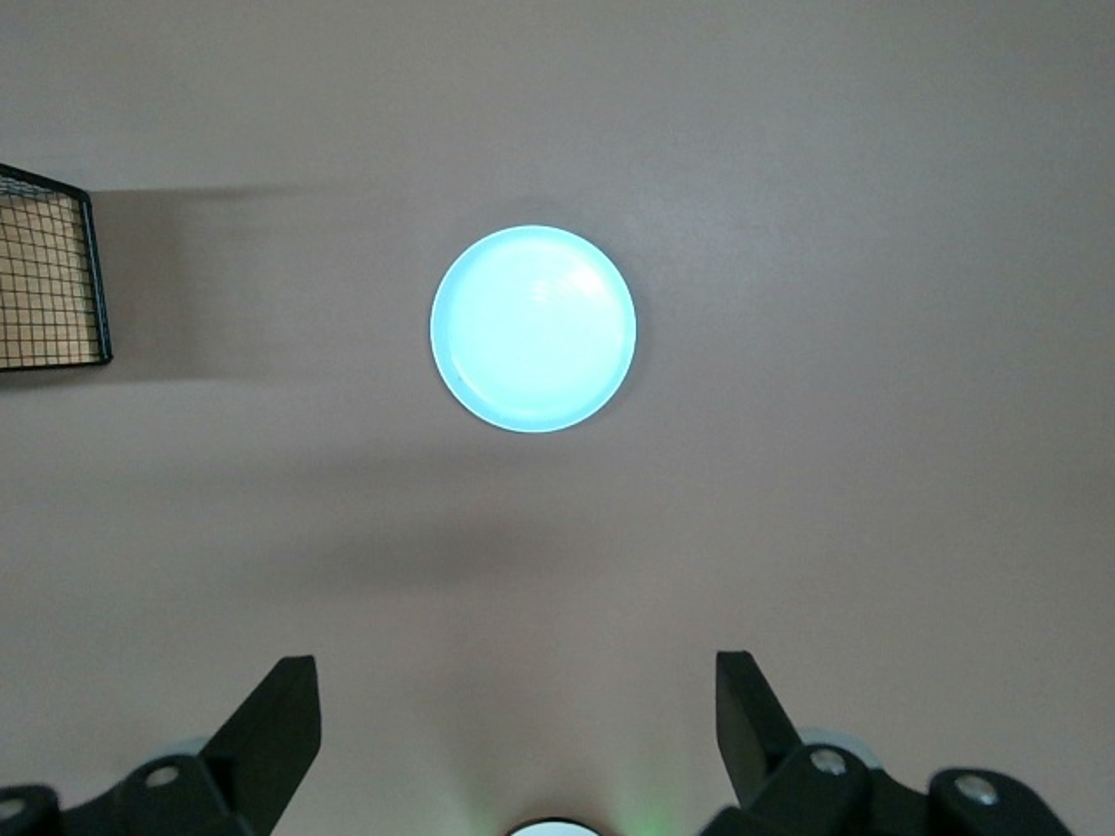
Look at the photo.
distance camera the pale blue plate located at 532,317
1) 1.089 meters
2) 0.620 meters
2
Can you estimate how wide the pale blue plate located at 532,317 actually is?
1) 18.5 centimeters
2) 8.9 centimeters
1
